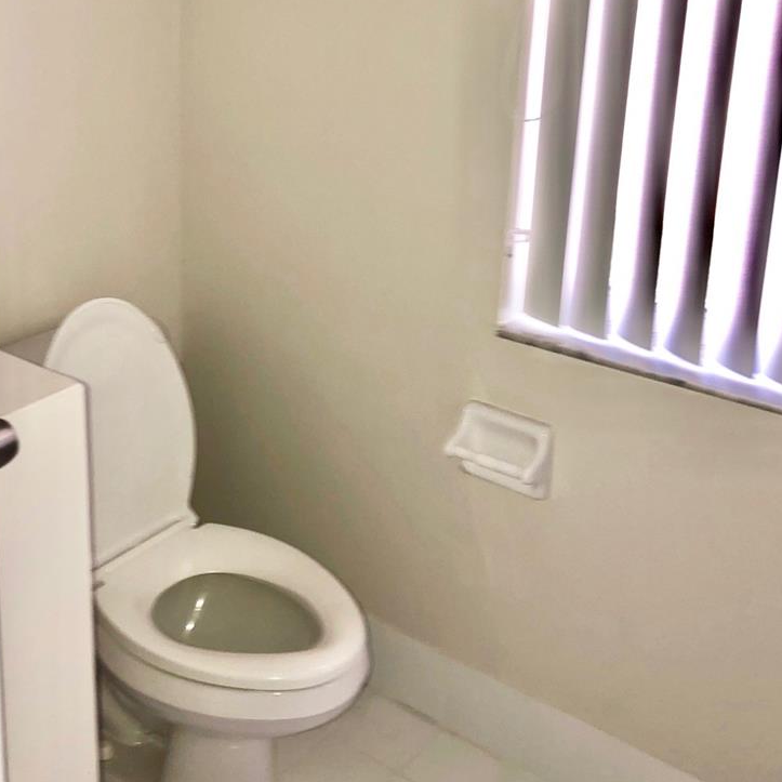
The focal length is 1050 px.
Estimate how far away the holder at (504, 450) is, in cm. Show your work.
Endpoints: (446, 441), (551, 480)
Physical size ≈ 18.8 cm
Size in pixels = √((551 − 446)² + (480 − 441)²) = 112 px
Depth = focal length × physical size ÷ size in pixels = 1050 × 18.8 ÷ 112 = 176.2 cm
